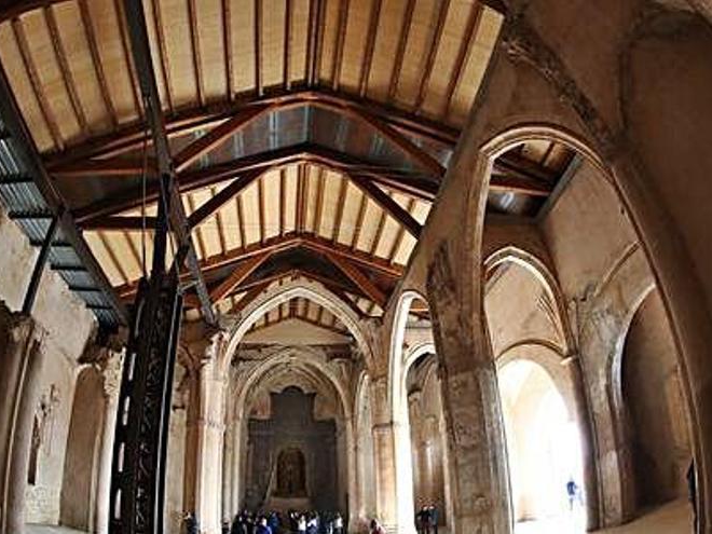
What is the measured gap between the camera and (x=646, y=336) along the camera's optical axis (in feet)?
50.2

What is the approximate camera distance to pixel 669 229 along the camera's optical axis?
8415 mm

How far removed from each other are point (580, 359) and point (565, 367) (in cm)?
53

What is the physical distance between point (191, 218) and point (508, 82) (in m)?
7.54

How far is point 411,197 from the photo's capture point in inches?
661

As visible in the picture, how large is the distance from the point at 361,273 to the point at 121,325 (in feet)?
22.3

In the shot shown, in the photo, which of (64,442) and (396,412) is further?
(396,412)

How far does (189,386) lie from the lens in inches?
917

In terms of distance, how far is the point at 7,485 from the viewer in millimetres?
12469

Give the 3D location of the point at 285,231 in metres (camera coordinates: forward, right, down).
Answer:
(20.92, -1.96, -0.98)

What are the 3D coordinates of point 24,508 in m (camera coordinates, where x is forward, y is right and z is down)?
(13.77, -6.16, 4.49)

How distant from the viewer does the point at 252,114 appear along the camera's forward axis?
1444 cm

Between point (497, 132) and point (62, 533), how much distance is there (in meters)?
12.1

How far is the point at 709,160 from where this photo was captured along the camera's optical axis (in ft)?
26.0

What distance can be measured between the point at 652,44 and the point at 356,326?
16.1 meters

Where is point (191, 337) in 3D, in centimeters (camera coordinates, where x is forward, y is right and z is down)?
(2321, -508, 217)

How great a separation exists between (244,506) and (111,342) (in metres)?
14.4

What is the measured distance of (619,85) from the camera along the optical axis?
8.60 m

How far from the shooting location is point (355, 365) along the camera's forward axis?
26.8 metres

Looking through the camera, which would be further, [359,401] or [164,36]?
[359,401]

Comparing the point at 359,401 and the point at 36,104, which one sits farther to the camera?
the point at 359,401

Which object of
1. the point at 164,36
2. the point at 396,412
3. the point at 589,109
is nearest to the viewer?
the point at 589,109

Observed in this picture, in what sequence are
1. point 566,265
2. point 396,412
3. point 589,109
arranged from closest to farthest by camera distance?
point 589,109 → point 566,265 → point 396,412
